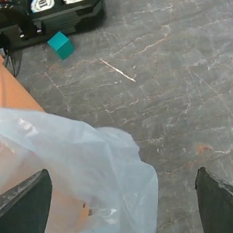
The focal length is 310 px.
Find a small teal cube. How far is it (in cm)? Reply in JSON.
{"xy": [60, 44], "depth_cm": 45.3}
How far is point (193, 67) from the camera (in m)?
0.424
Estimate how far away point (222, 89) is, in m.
0.404
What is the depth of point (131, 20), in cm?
47.5
